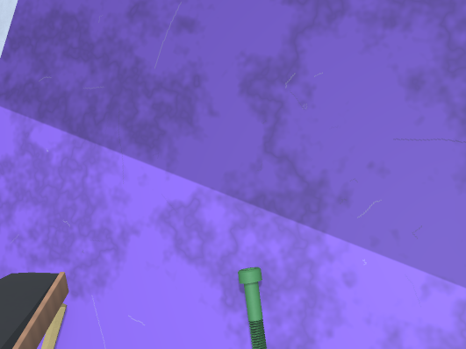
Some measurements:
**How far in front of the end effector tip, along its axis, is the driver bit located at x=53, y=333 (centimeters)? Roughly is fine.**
15 cm

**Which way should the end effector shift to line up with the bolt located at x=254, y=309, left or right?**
left

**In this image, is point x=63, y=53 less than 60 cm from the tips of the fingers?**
yes

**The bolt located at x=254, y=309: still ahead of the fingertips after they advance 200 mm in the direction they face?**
no

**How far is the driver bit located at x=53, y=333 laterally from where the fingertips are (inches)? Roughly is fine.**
6 in to the left

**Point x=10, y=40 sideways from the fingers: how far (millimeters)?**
186 mm to the left

